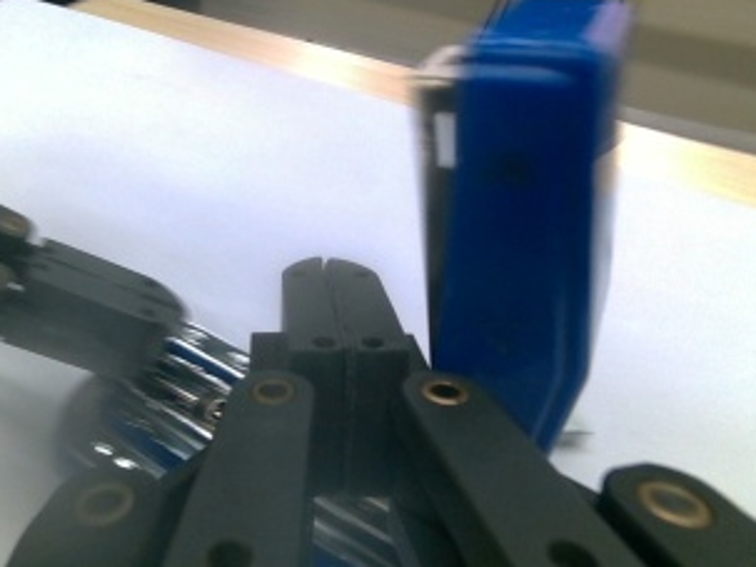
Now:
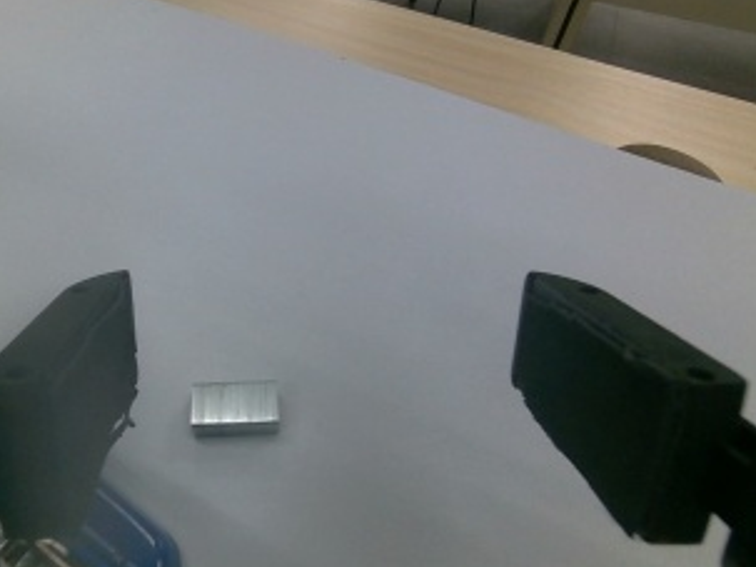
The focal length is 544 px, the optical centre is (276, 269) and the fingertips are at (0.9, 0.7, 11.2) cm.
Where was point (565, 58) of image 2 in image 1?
[667, 139]
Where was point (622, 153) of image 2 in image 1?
out of view
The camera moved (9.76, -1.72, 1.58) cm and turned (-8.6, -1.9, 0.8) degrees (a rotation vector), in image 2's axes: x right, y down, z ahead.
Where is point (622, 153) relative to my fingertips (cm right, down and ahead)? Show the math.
In image 1: out of view, so can't triangulate
Depth: about 21.7 cm
Right of the camera: about 14.0 cm
Down from the camera: about -4.6 cm
From the fingertips = (right, down, depth) - fingertips = (14.0, -4.6, 21.7) - (0.9, 0.7, 11.2) = (13.1, -5.3, 10.5) cm
Would the fingertips close on that exact spot? no
